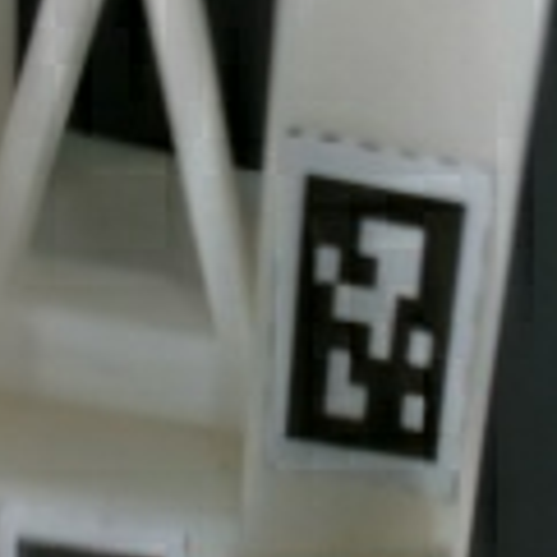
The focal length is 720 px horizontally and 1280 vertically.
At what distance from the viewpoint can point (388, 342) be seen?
0.094 m

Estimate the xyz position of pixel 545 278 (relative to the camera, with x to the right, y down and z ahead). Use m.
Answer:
(0.072, 0.000, 0.195)

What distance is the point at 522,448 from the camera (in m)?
0.204

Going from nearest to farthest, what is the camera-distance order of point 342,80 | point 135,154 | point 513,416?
point 342,80, point 135,154, point 513,416

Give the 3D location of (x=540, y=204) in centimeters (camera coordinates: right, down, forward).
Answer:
(6.9, -1.1, 19.1)

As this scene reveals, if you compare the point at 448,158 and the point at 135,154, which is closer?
the point at 448,158

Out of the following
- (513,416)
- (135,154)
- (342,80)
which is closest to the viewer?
(342,80)

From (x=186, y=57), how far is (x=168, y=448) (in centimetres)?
3.1

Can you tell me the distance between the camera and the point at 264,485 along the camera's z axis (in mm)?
98

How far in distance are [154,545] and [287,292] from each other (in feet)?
0.089

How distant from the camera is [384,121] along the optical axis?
9.0 centimetres

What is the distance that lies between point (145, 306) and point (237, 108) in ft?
0.286

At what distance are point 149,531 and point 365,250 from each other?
0.036 metres

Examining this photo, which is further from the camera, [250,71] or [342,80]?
[250,71]

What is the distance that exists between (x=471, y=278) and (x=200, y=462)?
0.130 feet

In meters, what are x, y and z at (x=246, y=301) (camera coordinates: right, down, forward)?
(-0.005, 0.002, 0.103)

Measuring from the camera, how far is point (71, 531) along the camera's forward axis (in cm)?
9.8

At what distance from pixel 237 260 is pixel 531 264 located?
0.118 metres

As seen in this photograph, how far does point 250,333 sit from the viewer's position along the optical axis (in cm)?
10.3

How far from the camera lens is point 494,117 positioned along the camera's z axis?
90 mm

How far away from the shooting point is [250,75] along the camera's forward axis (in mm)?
185

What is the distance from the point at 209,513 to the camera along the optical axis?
9.8 cm

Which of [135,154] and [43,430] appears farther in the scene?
[135,154]
